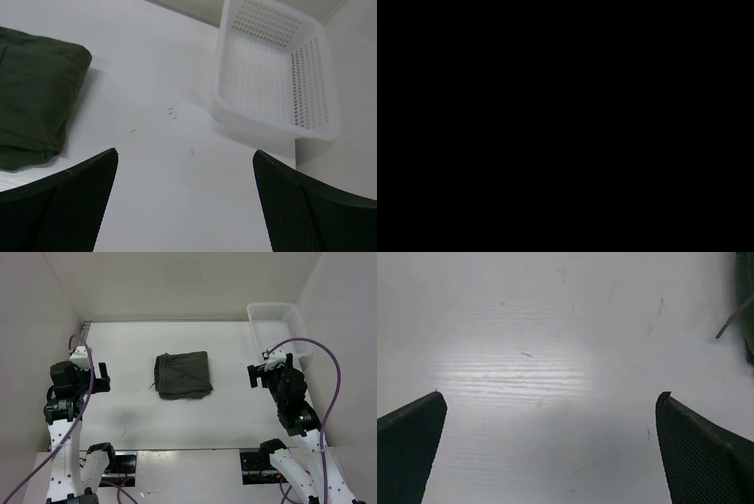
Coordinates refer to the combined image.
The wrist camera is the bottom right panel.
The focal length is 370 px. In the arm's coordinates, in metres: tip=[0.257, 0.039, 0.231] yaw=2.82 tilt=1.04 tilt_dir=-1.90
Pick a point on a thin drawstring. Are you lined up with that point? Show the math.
Thin drawstring: at (744, 308)
Going straight down, the gripper lands at: (553, 409)
Error right in the picture: about 0.188 m
Error up in the picture: about 0.100 m
Picture right, in the arm's axes = (cos(yaw), sin(yaw)) = (cos(2.82), sin(2.82)) = (-0.949, 0.316)
Picture up, in the arm's axes = (-sin(yaw), cos(yaw)) = (-0.316, -0.949)
Move = error right * picture right + error up * picture up = 0.188 * (-0.949, 0.316) + 0.100 * (-0.316, -0.949) = (-0.210, -0.035) m
Goal = tip + move = (0.257, 0.039) + (-0.210, -0.035) = (0.047, 0.004) m
Length of the move = sqrt((-0.210)^2 + (-0.035)^2) = 0.213 m
Lined up (within 0.02 m)? 0.213 >= 0.02, so no
